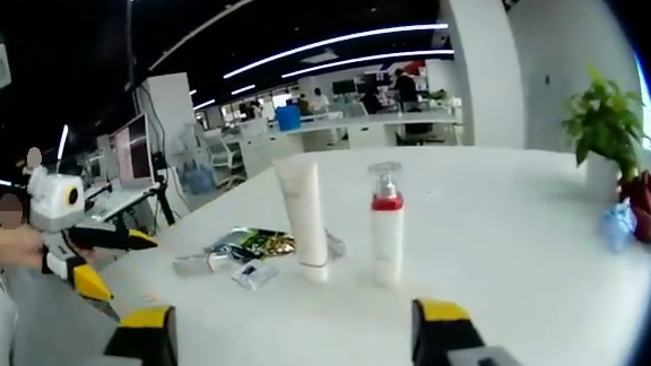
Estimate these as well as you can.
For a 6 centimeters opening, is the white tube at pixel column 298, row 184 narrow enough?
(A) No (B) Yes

(B)

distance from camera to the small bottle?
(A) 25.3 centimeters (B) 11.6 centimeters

(A)

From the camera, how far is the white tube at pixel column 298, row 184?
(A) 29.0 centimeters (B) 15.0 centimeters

(A)

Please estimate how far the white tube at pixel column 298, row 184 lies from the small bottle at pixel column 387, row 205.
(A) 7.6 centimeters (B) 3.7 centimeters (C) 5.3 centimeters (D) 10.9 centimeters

(D)

